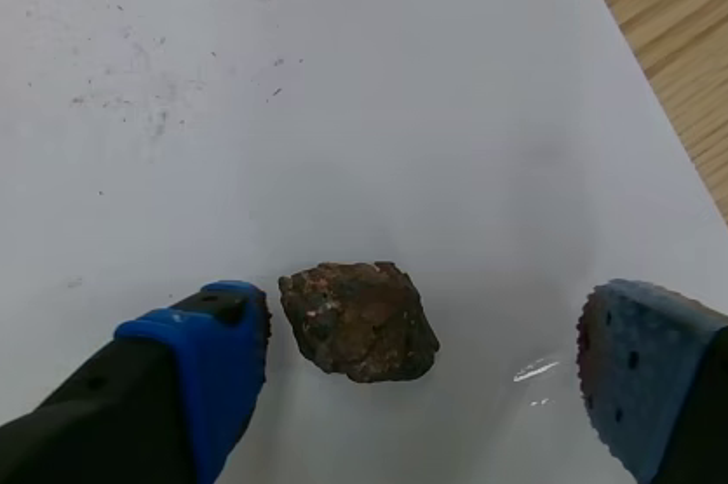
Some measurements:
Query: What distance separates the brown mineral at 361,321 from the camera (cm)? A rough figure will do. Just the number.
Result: 10
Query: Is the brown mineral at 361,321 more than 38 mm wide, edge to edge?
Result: no
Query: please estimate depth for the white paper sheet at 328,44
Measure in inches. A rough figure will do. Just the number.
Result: 4
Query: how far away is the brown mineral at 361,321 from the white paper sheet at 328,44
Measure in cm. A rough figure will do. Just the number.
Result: 4
